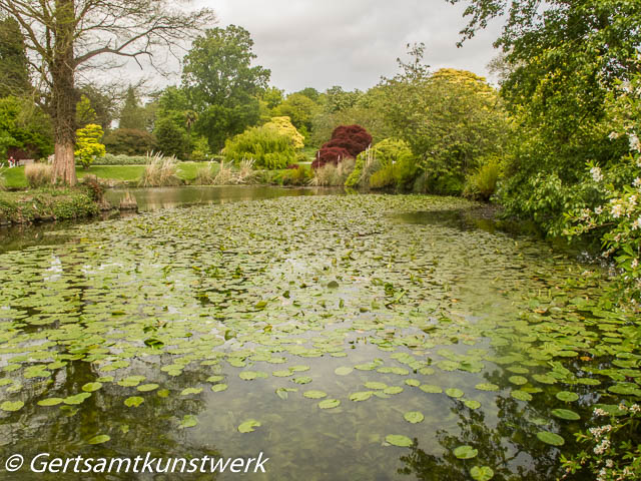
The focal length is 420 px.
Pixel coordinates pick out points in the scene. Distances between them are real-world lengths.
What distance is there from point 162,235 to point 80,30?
804 centimetres

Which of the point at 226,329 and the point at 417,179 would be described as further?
the point at 417,179

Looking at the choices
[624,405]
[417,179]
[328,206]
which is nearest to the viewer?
[624,405]

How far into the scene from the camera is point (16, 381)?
2719mm

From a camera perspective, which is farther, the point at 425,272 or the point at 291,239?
the point at 291,239

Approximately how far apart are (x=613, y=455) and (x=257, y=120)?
46.1 m

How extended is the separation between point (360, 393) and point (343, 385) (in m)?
0.17

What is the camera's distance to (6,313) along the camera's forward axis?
12.9 ft

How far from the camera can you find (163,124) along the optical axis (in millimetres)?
38094

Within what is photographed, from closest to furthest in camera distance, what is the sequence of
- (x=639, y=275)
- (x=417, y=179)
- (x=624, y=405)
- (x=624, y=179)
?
1. (x=639, y=275)
2. (x=624, y=405)
3. (x=624, y=179)
4. (x=417, y=179)

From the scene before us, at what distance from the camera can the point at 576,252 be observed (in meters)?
6.65

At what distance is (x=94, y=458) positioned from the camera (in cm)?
202

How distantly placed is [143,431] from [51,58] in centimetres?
1347

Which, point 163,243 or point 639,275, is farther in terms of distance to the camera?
point 163,243

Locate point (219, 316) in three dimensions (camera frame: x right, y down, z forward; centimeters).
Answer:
(-93, 70, 388)

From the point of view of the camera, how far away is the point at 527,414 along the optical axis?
2.37 meters

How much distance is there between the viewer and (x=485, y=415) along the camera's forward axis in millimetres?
2371

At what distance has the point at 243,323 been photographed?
3723mm

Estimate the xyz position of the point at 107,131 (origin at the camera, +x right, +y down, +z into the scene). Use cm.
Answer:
(-2279, -1163, 4509)

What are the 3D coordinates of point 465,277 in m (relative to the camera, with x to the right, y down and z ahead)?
(1.78, 0.45, 5.19)

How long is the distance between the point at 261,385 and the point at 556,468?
5.48 feet

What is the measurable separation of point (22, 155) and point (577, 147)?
36805 millimetres

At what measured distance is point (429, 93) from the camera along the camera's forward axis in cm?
1773
